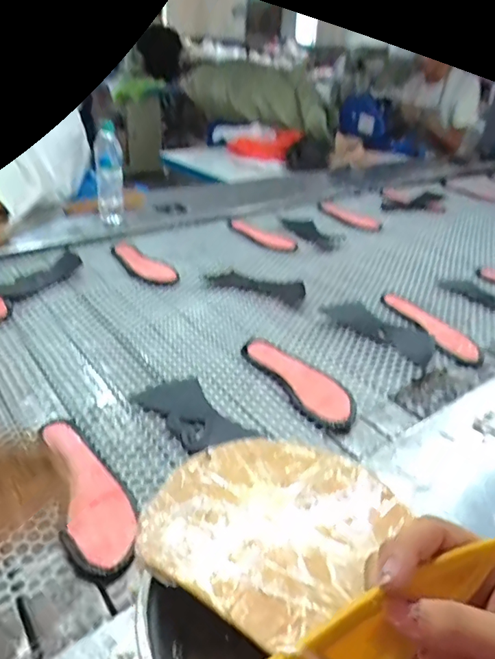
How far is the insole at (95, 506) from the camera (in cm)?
55.6
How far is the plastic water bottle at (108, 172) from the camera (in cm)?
118.1
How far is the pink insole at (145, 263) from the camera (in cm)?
107.0
